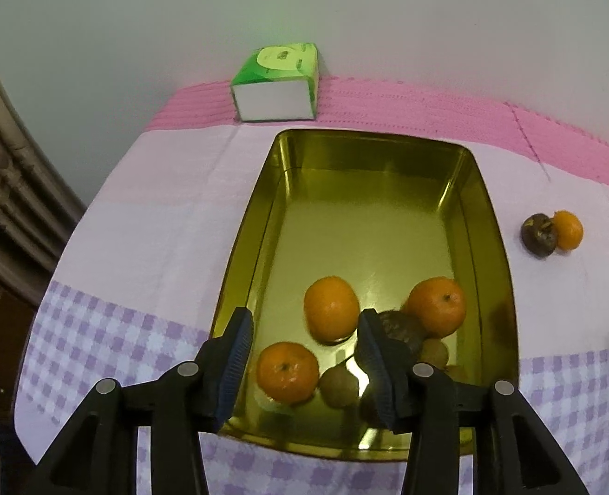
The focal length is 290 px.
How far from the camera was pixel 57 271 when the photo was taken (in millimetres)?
230

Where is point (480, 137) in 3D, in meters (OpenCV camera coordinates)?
(0.222, -0.137, 0.292)

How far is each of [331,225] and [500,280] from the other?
139 millimetres

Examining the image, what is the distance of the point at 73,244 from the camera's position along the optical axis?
9.75 inches

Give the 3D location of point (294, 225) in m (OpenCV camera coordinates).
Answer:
(-0.008, -0.018, 0.237)

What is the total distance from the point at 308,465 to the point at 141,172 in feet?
1.124

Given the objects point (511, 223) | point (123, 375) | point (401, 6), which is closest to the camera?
point (123, 375)

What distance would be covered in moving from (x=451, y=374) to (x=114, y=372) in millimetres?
242

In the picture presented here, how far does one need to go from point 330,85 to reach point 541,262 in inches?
14.02

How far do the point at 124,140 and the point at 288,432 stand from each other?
0.682 meters

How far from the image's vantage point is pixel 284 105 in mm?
306

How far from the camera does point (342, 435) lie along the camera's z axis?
0.150 meters

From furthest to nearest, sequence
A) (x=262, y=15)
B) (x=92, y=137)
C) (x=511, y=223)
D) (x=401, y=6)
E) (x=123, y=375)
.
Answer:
1. (x=92, y=137)
2. (x=262, y=15)
3. (x=401, y=6)
4. (x=511, y=223)
5. (x=123, y=375)

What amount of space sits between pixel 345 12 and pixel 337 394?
430 millimetres

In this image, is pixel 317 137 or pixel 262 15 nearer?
pixel 317 137

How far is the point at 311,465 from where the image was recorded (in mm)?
142

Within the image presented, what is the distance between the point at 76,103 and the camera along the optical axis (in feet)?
1.464

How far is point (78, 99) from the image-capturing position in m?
0.439

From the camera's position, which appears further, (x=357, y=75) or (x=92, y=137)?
(x=92, y=137)

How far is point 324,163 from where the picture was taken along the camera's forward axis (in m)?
0.262

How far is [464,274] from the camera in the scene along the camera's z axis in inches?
7.90

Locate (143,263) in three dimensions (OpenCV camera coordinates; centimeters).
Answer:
(-14.5, 1.5, 22.8)
